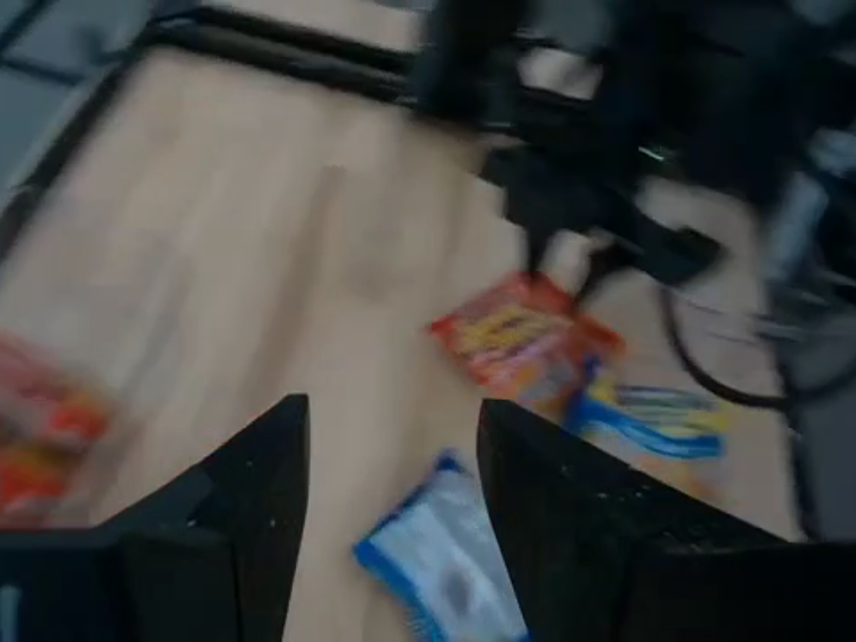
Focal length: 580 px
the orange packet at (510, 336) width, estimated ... 122mm
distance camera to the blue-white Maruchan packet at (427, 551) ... 394mm
